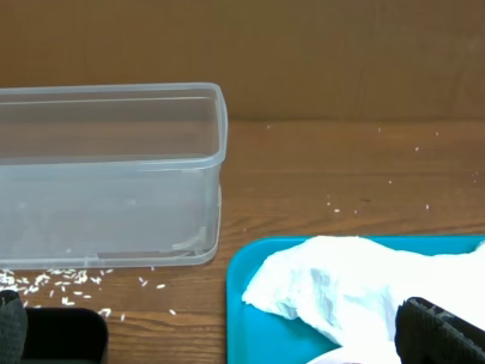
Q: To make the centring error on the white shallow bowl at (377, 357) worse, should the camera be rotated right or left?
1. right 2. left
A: 2
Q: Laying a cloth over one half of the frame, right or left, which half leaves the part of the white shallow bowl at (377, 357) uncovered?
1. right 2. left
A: 2
